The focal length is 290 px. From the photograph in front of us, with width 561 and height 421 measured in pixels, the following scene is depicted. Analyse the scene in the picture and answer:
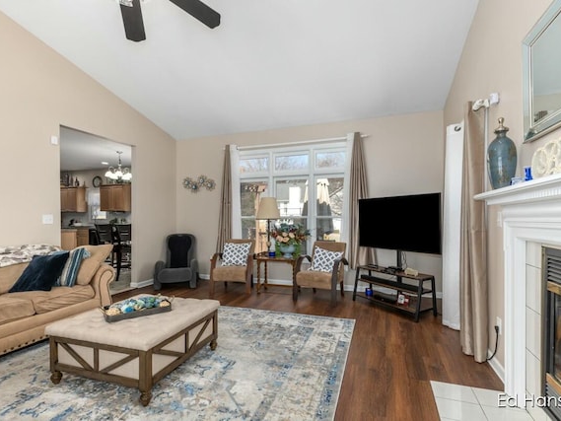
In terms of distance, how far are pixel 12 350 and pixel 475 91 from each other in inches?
194

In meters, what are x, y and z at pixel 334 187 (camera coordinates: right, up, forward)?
(0.95, 0.40, 5.05)

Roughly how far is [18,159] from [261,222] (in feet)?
11.7

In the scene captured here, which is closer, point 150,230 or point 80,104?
point 80,104

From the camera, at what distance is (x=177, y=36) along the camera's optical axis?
3.47 m

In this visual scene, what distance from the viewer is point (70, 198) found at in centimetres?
823

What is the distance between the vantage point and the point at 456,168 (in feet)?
10.6

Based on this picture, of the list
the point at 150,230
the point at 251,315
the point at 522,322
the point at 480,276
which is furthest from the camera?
the point at 150,230

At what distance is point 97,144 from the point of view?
572 cm

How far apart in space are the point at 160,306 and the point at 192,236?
10.7ft

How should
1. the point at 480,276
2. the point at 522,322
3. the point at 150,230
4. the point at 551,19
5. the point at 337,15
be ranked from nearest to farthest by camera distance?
the point at 551,19, the point at 522,322, the point at 480,276, the point at 337,15, the point at 150,230

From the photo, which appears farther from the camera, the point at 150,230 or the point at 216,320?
the point at 150,230

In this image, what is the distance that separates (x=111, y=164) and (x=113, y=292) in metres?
4.58

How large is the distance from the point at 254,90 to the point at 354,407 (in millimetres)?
4033

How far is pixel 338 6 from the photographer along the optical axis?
2910 millimetres

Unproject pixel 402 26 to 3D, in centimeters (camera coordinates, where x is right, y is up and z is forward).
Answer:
(130, 196, 306)

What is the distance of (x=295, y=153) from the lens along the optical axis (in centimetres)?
527

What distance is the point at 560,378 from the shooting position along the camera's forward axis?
1.55 m

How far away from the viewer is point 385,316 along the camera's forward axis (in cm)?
353

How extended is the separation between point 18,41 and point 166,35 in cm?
177

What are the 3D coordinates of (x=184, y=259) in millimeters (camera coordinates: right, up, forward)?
(-1795, -926, 5401)

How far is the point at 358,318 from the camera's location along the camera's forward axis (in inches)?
136

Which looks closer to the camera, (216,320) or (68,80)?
(216,320)
